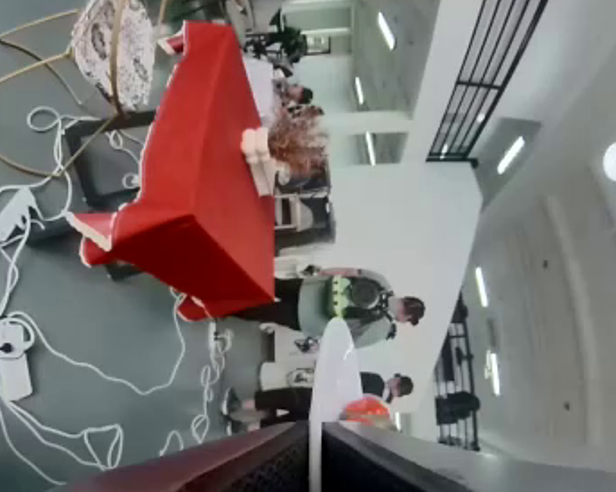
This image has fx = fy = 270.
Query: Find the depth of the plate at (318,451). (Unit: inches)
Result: Looks like 3.4in.
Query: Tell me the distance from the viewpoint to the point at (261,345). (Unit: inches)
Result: I'd say 129.0in.
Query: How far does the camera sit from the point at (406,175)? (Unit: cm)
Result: Maybe 422.0cm.
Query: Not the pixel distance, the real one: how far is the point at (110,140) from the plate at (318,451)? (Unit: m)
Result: Just about 1.521m.
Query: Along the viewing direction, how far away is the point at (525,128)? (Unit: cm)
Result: 396.5cm, roughly.
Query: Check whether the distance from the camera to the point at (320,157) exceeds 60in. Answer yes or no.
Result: no
